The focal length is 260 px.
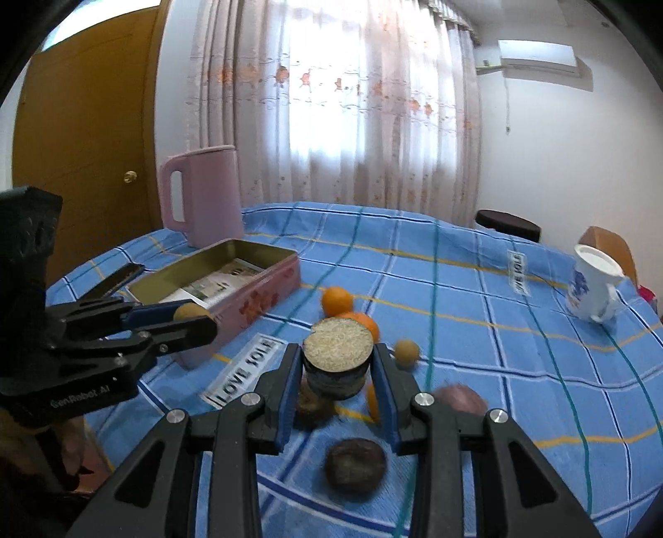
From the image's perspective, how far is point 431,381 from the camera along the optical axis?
0.197 m

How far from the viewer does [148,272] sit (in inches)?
15.08

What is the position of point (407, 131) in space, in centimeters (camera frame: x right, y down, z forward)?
(49.2, -102.3, 142.0)

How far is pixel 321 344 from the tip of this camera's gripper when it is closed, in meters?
0.017

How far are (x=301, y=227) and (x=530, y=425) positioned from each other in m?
0.503

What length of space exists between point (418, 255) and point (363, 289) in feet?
0.488

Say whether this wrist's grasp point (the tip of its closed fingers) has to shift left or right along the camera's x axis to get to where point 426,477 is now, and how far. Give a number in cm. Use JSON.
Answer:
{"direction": "right", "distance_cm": 2.1}

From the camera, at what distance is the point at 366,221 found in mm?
481

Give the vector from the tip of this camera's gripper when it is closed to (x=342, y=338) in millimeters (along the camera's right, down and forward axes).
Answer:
(3, -11, -11)

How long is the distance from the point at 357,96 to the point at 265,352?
149.4 cm

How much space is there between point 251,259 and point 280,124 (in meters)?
0.947

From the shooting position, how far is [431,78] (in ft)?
4.404

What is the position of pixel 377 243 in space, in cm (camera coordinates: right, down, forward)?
(8.0, -7.6, 45.5)

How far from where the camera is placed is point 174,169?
1.296 ft

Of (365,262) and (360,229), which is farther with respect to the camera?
(360,229)

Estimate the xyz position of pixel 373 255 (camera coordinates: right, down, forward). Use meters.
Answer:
(0.067, -0.051, 0.432)

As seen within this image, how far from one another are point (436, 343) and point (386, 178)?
1432 mm

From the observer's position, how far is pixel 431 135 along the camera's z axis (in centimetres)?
159.3

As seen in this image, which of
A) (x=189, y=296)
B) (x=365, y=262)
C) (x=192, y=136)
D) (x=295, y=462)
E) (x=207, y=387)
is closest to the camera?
(x=295, y=462)

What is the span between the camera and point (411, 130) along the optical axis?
4.743 ft

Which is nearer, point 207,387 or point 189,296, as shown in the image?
point 207,387

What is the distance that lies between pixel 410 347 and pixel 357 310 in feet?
0.301

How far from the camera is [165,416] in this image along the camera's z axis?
62mm

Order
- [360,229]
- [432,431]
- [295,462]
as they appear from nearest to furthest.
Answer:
1. [432,431]
2. [295,462]
3. [360,229]

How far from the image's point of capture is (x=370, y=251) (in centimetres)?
44.6

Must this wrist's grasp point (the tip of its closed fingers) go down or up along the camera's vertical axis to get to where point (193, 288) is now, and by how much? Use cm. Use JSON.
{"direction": "up", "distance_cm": 3.2}

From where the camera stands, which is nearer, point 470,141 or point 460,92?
point 460,92
